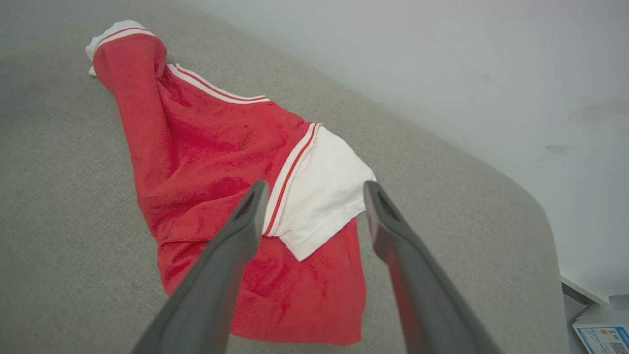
How far back from the lens is the spot at x=552, y=207?
(a) 375 mm
(b) 548 mm
(c) 256 mm
Answer: b
How far back from the lens is the spot at x=290, y=69?
(a) 419 mm
(b) 772 mm
Answer: a
How far back from the lens is the spot at x=281, y=62?
(a) 837 mm
(b) 217 mm
(c) 426 mm
Answer: c
